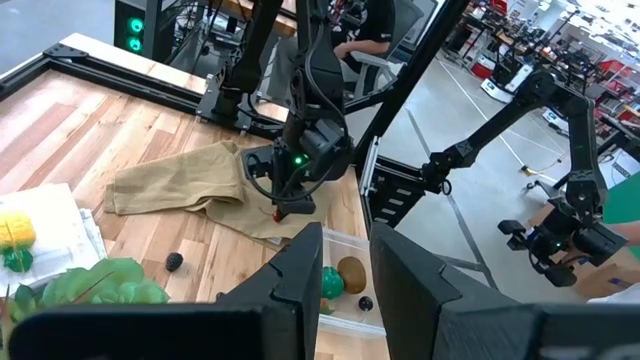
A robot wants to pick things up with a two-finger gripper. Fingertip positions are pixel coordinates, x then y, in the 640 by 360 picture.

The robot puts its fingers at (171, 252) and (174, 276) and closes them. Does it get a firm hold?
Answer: Yes

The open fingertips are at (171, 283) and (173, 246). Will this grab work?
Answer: Yes

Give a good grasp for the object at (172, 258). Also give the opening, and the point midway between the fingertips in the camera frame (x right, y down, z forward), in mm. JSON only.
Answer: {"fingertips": [[158, 262], [188, 266]], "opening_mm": 42, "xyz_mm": [-222, 122, 483]}

